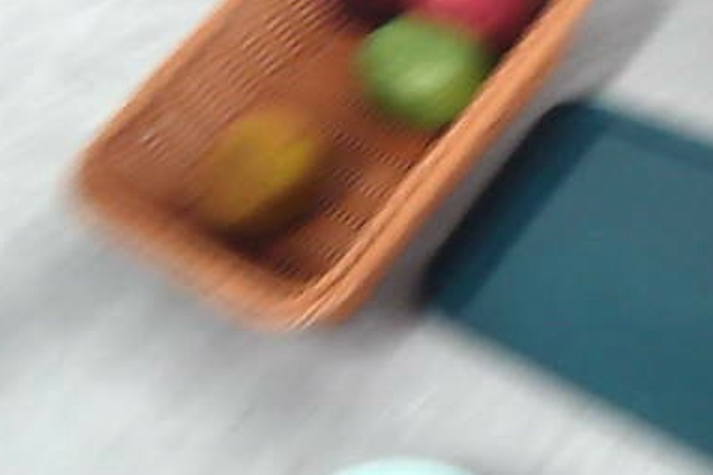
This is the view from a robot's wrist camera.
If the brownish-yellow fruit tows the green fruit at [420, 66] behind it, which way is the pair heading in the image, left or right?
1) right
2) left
2

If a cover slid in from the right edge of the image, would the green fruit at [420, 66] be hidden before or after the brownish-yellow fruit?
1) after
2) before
2

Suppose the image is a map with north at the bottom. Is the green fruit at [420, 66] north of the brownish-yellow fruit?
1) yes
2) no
2

